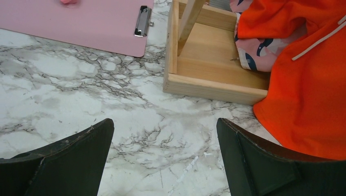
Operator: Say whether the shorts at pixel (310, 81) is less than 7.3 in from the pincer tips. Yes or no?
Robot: no
